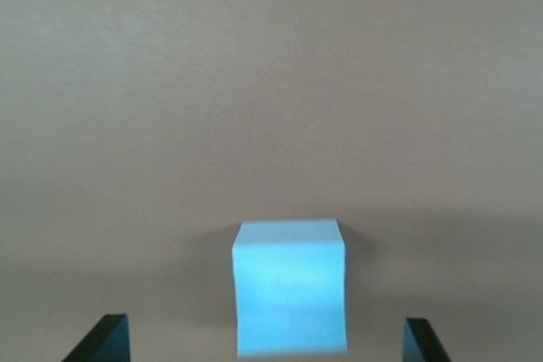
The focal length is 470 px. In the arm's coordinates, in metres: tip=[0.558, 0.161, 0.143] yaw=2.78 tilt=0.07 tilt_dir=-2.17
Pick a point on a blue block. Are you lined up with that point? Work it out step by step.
Blue block: pixel (289, 287)
Going straight down, the gripper lands at: (277, 261)
Error right in the image ≈ 0.006 m
Error up in the image ≈ -0.014 m
Image right, in the arm's axes = (cos(yaw), sin(yaw)) = (cos(2.78), sin(2.78)) = (-0.935, 0.354)
Image up, in the arm's axes = (-sin(yaw), cos(yaw)) = (-0.354, -0.935)
Move = error right × image right + error up × image up = 0.006 × (-0.935, 0.354) + (-0.014) × (-0.354, -0.935) = (-0.001, 0.015) m
Goal = tip + move = (0.558, 0.161) + (-0.001, 0.015) = (0.557, 0.176) m
Distance to move = √((-0.001)² + 0.015²) = 0.015 m
Lined up (within 0.02 m)? 0.015 < 0.02, so yes
